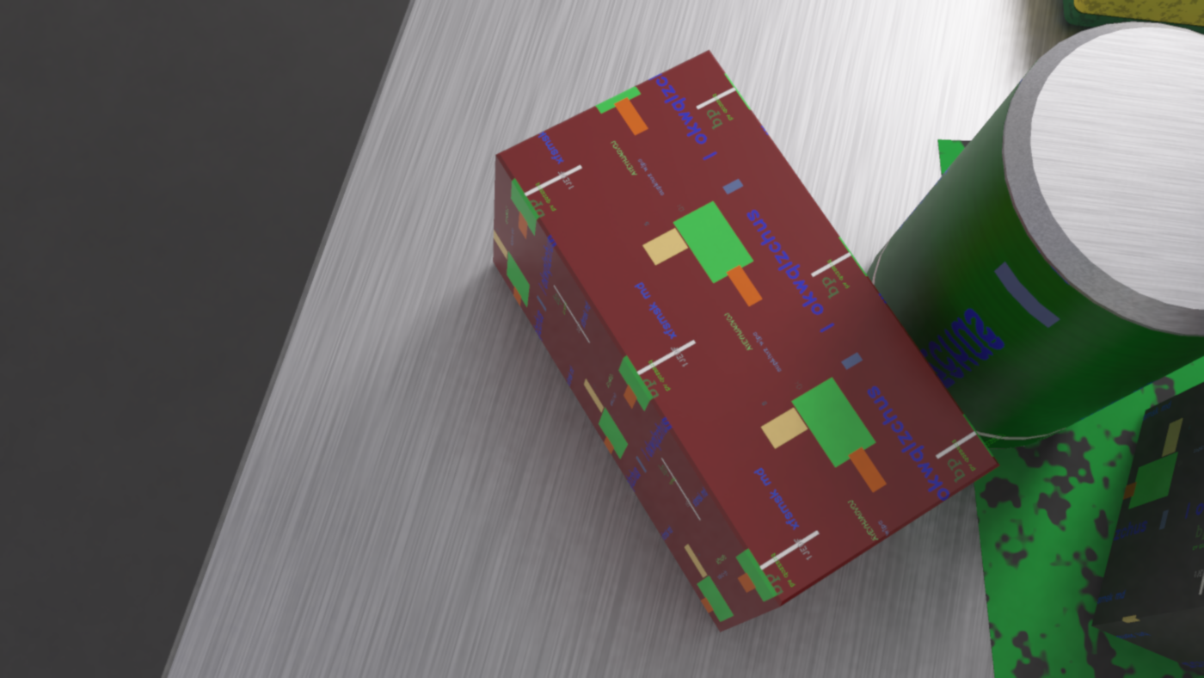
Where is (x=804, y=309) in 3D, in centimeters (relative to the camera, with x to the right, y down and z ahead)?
(4.7, -0.7, 27.3)

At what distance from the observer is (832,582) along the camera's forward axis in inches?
12.72

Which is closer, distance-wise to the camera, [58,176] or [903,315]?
[903,315]

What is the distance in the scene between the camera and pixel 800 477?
0.854 ft

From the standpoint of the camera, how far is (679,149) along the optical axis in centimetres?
28.3

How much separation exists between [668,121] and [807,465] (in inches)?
3.53

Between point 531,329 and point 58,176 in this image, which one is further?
point 58,176

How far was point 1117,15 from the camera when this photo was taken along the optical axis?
382 millimetres

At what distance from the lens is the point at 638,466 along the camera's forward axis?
1.001 feet

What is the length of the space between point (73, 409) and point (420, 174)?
2.838 ft

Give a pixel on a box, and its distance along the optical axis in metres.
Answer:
(724, 340), 0.269 metres

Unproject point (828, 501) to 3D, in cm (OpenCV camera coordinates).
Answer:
(5.0, 3.6, 25.9)

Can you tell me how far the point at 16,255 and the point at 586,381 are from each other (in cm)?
99.6

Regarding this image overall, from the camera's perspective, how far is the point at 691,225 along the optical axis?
0.277 m

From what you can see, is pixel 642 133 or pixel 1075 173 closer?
pixel 1075 173

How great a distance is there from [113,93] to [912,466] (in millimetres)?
1124

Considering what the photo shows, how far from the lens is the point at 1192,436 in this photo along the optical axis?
313 mm

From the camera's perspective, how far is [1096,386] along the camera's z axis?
0.275m
